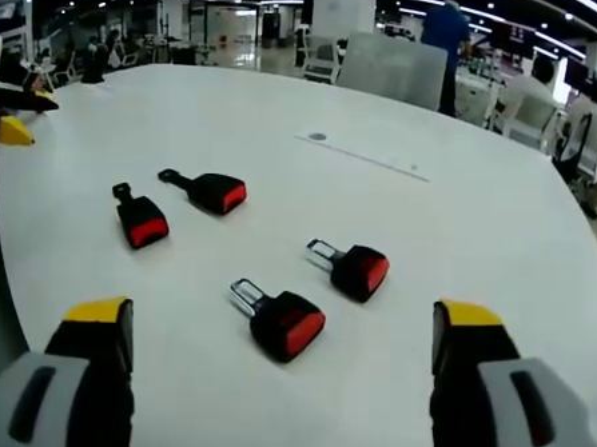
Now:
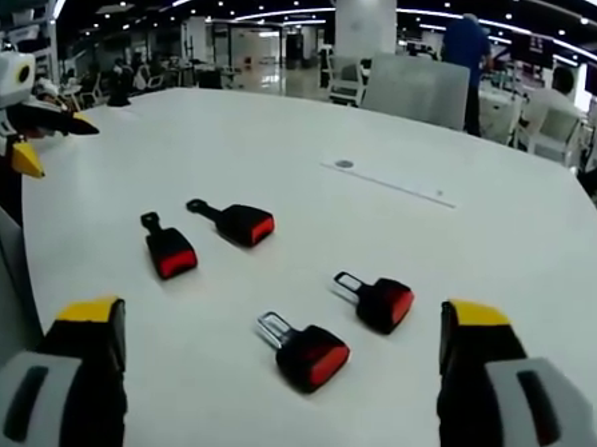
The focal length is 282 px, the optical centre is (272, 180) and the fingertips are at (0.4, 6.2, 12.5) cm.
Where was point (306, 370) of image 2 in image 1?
[281, 338]
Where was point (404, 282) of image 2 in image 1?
[378, 249]
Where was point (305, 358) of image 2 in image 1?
[279, 325]
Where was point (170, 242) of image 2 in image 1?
[141, 211]
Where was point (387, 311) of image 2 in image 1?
[363, 279]
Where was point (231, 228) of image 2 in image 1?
[203, 197]
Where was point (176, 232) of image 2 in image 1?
[148, 201]
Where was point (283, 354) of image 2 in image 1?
[257, 322]
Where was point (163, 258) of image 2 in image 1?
[134, 227]
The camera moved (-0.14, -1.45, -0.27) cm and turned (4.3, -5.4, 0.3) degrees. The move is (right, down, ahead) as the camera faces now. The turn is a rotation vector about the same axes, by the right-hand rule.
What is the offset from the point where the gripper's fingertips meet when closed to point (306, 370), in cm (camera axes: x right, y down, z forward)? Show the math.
Same point in image 1: (281, 338)
Lens distortion: too large to triangulate
Estimated depth: about 17.7 cm
Right of the camera: about 2.5 cm
Down from the camera: about 14.3 cm
From the fingertips = (right, down, depth) - fingertips = (2.5, 14.3, 17.7) - (0.4, 6.2, 12.5) = (2.1, 8.1, 5.2) cm
Would the fingertips close on that exact spot? no
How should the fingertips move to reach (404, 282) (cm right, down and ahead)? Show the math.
Same point in image 1: (378, 249)
Lens distortion: too large to triangulate
Estimated depth: about 28.4 cm
Right of the camera: about 15.1 cm
Down from the camera: about 11.7 cm
From the fingertips = (right, down, depth) - fingertips = (15.1, 11.7, 28.4) - (0.4, 6.2, 12.5) = (14.7, 5.5, 15.9) cm
Would the fingertips close on that exact spot? no
